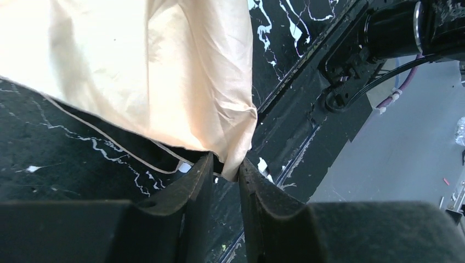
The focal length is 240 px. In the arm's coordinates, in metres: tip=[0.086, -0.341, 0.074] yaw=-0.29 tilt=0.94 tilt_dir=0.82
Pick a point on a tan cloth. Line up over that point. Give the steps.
Tan cloth: at (141, 60)
Where the gripper would land: (224, 162)
Error right in the picture ~ -0.042 m
Error up in the picture ~ 0.066 m
Picture right, in the arm's axes = (cos(yaw), sin(yaw)) = (cos(-0.29), sin(-0.29)) = (0.958, -0.286)
Picture up, in the arm's axes = (-sin(yaw), cos(yaw)) = (0.286, 0.958)
Move = error right * picture right + error up * picture up = -0.042 * (0.958, -0.286) + 0.066 * (0.286, 0.958) = (-0.021, 0.075) m
Goal = tip + move = (0.086, -0.341) + (-0.021, 0.075) = (0.065, -0.266) m
Length of the move = sqrt((-0.021)**2 + 0.075**2) = 0.078 m
Already lined up (within 0.02 m)? 0.078 >= 0.02, so no
